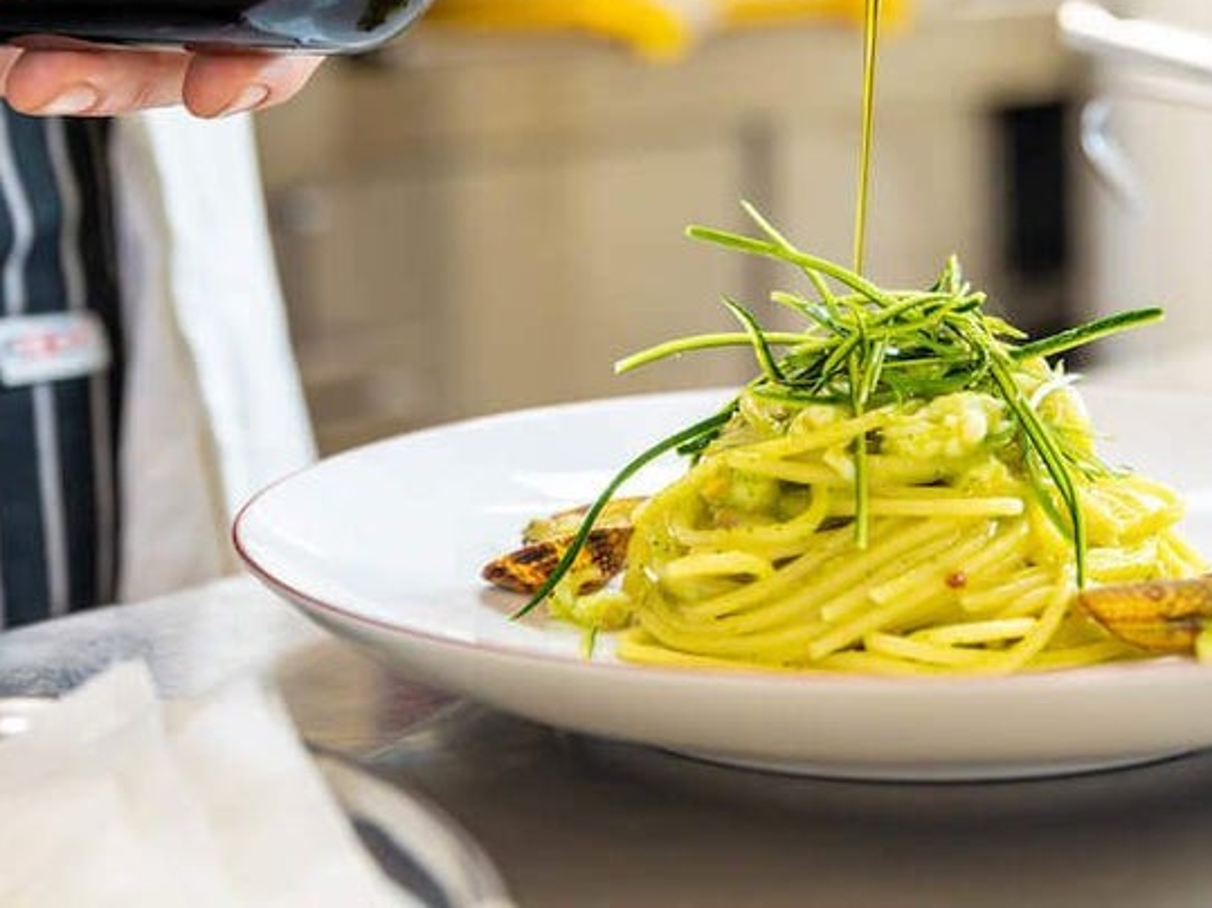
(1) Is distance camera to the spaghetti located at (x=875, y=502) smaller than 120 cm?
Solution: Yes.
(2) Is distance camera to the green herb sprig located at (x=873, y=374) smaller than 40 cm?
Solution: No.
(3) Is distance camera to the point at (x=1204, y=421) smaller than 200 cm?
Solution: Yes.
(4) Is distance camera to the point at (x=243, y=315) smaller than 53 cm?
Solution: No.
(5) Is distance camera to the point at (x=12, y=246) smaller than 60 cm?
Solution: No.
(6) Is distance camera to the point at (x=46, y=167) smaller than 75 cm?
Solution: No.
